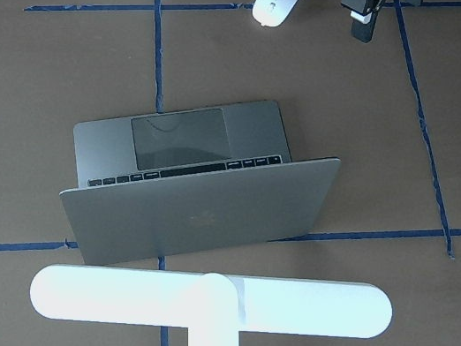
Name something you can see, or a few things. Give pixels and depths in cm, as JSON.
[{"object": "grey laptop", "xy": [165, 185], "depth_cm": 65.3}]
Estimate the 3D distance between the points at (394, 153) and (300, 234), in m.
0.202
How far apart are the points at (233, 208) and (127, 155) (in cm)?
22.5
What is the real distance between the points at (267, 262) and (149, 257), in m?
0.160
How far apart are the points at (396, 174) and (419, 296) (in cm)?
17.9
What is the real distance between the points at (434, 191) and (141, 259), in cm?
43.3
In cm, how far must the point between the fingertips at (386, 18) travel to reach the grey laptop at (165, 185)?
29.1
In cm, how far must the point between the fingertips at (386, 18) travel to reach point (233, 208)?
26.9
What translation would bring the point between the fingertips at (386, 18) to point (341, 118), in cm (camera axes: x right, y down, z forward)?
1.9, 8.0, 29.0
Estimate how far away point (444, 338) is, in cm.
80.1
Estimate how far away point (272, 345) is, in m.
0.783
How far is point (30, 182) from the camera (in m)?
0.863
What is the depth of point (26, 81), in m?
0.929
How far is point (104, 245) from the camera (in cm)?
75.7
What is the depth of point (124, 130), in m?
0.889
